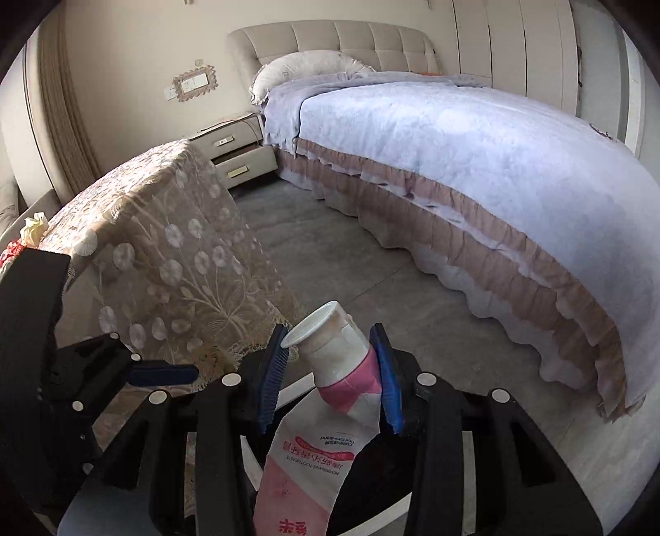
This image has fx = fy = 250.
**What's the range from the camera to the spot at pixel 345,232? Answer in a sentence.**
Looking through the camera, the spot at pixel 345,232 is about 96.8 cm away.

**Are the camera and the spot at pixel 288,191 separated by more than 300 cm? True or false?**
False

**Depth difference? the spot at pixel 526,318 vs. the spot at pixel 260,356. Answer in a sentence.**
Seen from the camera, the spot at pixel 526,318 lies further off than the spot at pixel 260,356 by about 35.1 cm.

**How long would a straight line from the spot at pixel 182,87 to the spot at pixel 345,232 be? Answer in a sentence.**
A string stretched from the spot at pixel 182,87 to the spot at pixel 345,232 would measure 140.2 cm.

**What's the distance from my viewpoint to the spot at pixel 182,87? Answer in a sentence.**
Judging by eye, the spot at pixel 182,87 is 106.9 cm from the camera.

